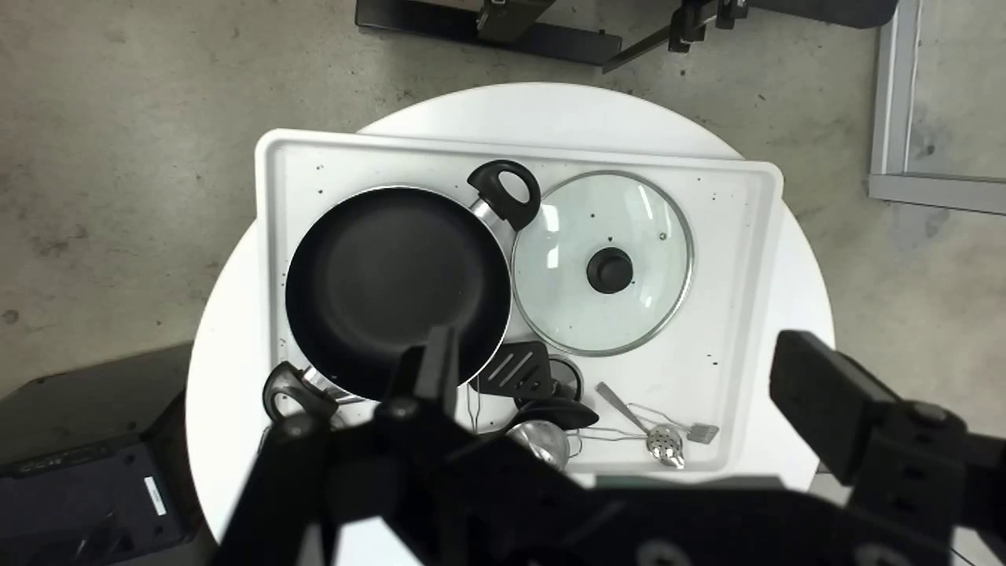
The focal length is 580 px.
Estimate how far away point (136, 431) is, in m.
1.046
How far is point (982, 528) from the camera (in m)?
0.116
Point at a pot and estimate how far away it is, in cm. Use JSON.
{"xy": [399, 270], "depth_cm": 73.5}
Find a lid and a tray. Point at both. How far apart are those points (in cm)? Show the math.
Lid: at (602, 248), depth ≈ 75.3 cm
Tray: at (686, 374), depth ≈ 81.6 cm
Offset across the image ≈ 21.7 cm
Depth offset = 81.6 - 75.3 = 6.3 cm
Distance = sqrt(offset across the image^2 + depth offset^2) = sqrt(21.7^2 + 6.3^2) = 22.6 cm
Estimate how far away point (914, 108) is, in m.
1.615
